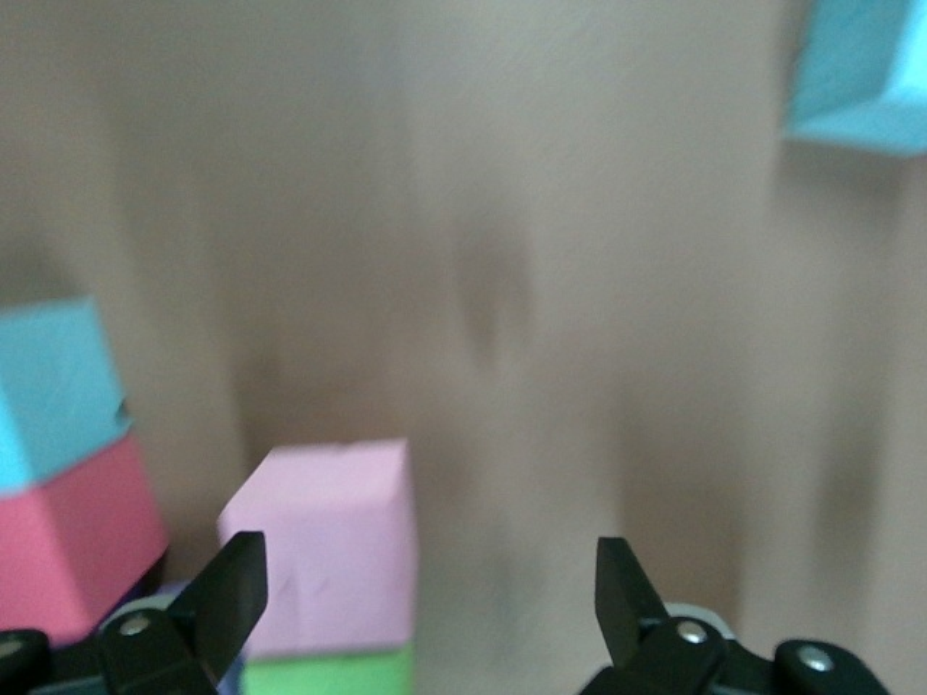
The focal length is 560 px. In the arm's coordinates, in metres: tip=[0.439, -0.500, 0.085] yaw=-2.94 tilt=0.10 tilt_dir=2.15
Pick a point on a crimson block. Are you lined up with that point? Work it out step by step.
Crimson block: pixel (74, 536)
Spot straight below the gripper: (437, 452)
Offset right in the image ≈ -0.134 m
Offset up in the image ≈ -0.010 m
Image right, in the arm's axes = (cos(yaw), sin(yaw)) = (cos(-2.94), sin(-2.94)) = (-0.980, -0.200)
Image up, in the arm's axes = (-sin(yaw), cos(yaw)) = (0.200, -0.980)
Move = offset right * image right + offset up * image up = -0.134 * (-0.980, -0.200) + (-0.010) * (0.200, -0.980) = (0.129, 0.037) m
New position = tip + move = (0.439, -0.500) + (0.129, 0.037) = (0.568, -0.463) m
Length of the move = sqrt(0.129^2 + 0.037^2) = 0.134 m
Lined up (within 0.02 m)? 0.134 >= 0.02, so no
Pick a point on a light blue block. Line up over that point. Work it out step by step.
Light blue block: pixel (51, 393)
Spot straight below the gripper: (437, 452)
Offset right in the image ≈ -0.141 m
Offset up in the image ≈ 0.042 m
Image right, in the arm's axes = (cos(yaw), sin(yaw)) = (cos(-2.94), sin(-2.94)) = (-0.980, -0.200)
Image up, in the arm's axes = (-sin(yaw), cos(yaw)) = (0.200, -0.980)
Move = offset right * image right + offset up * image up = -0.141 * (-0.980, -0.200) + 0.042 * (0.200, -0.980) = (0.147, -0.013) m
New position = tip + move = (0.439, -0.500) + (0.147, -0.013) = (0.586, -0.513) m
Length of the move = sqrt(0.147^2 + (-0.013)^2) = 0.148 m
Lined up already (within 0.02 m)? 0.148 >= 0.02, so no
